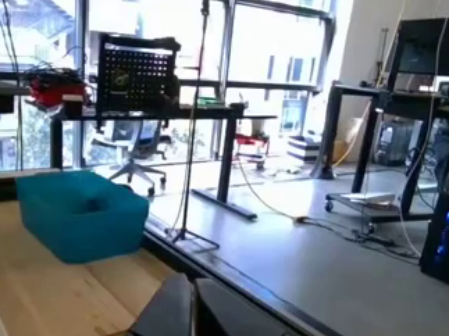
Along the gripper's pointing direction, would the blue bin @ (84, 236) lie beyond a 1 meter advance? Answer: no
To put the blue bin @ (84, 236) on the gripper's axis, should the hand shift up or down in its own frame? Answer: The gripper should go down.
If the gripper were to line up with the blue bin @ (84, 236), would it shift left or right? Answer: Pretty sure it's left.
